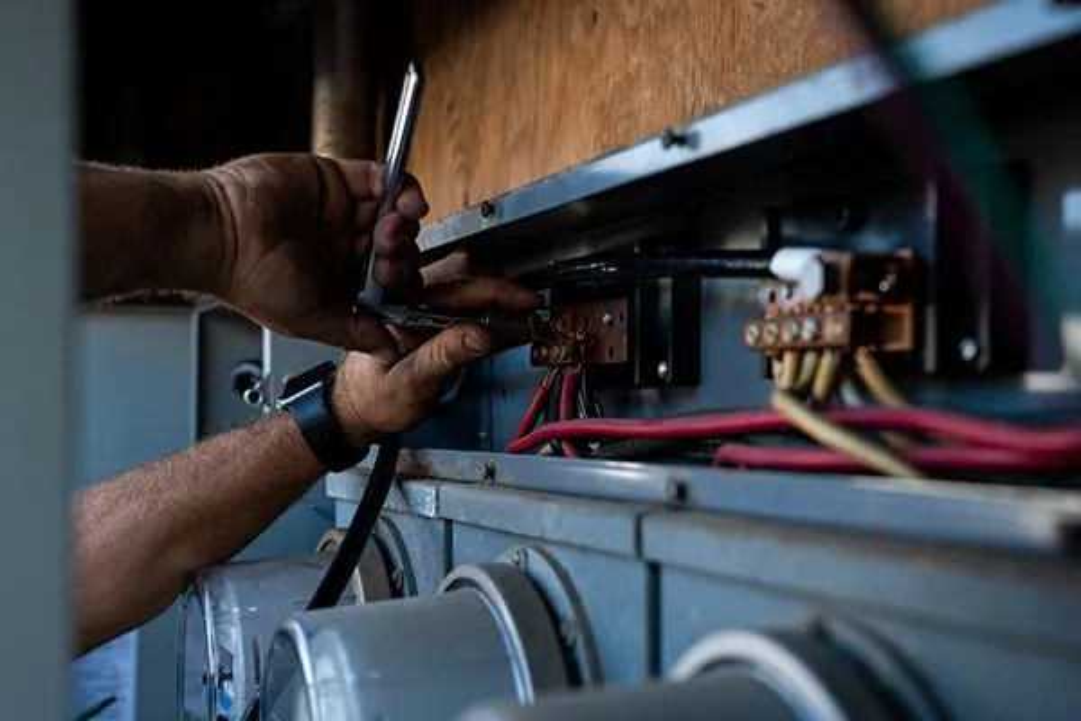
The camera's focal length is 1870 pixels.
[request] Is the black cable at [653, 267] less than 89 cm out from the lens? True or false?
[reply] false
